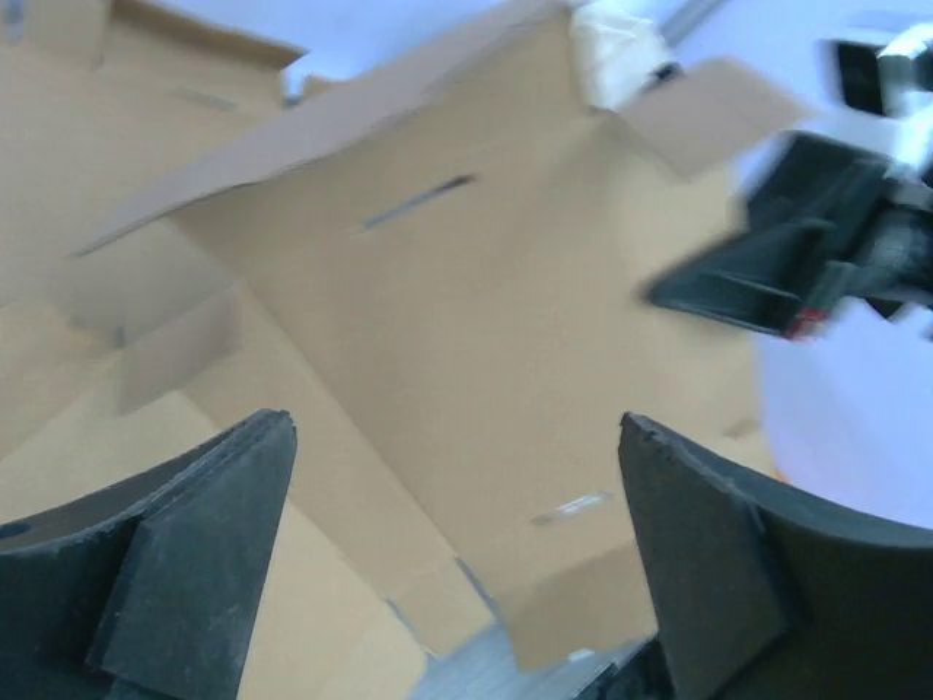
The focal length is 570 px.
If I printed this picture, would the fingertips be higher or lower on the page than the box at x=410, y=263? Lower
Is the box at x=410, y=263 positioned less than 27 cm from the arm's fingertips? Yes
